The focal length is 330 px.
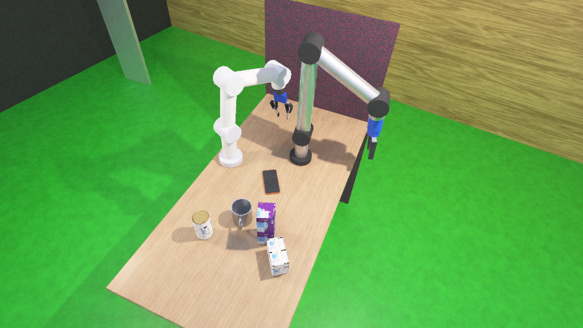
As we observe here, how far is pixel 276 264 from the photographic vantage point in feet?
3.934

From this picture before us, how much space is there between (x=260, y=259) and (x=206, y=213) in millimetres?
280

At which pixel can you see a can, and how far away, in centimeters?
[202, 224], 126.4 centimeters

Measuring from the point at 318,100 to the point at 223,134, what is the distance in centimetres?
71.7

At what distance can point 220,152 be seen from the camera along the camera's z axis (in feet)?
5.389

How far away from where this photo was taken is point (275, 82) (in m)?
1.497

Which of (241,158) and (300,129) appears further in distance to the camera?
(241,158)

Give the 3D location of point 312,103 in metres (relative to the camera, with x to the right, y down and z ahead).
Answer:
(0.092, -0.261, 1.416)

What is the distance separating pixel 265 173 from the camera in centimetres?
159.7

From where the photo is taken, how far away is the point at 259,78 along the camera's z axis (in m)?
1.419

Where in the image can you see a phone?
(271,181)

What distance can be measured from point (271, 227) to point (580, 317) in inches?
82.81

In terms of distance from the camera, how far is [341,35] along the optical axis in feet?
5.352

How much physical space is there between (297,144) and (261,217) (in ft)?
1.566

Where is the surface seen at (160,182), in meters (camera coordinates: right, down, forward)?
(-1.026, 0.145, 2.554)

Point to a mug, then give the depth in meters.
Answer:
[241, 209], 1.439 meters

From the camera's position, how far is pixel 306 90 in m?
1.348

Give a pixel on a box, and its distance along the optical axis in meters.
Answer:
(277, 256), 1.222 meters

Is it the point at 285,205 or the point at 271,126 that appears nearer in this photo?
the point at 285,205

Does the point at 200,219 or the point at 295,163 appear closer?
the point at 200,219

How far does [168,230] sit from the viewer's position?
1367 millimetres
